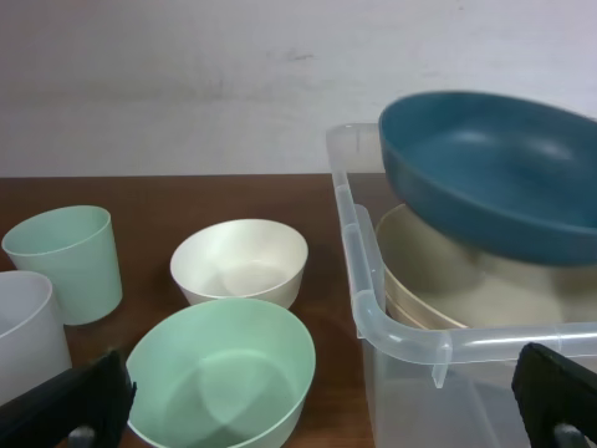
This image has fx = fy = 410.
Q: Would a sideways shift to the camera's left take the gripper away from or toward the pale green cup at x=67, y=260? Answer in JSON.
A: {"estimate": "toward"}
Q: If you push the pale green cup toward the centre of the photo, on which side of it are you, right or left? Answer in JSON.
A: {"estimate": "left"}
